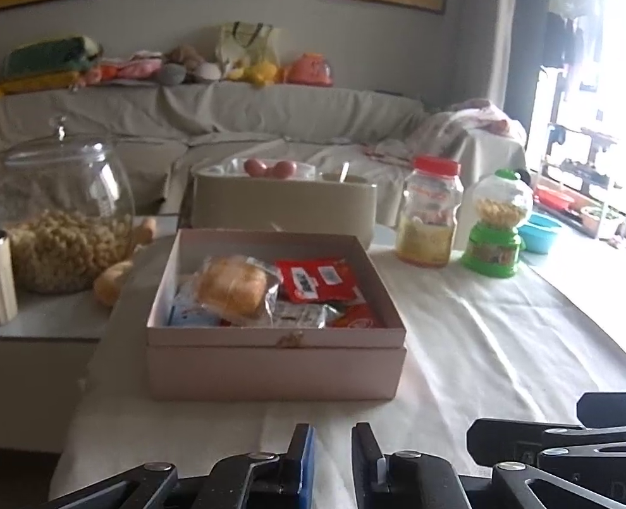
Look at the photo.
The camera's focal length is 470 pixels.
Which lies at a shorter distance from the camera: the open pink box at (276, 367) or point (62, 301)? Looking at the open pink box at (276, 367) and point (62, 301), what sits nearer the lens is the open pink box at (276, 367).
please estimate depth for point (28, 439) The range from the camera to point (28, 439) is 0.7 meters.
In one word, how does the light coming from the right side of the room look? Bright
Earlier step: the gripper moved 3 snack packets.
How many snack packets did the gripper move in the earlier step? The gripper moved 3 snack packets.
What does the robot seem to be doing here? It seems to be picking up or placing packaged snacks at the pink box.
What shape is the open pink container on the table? Rectangular box
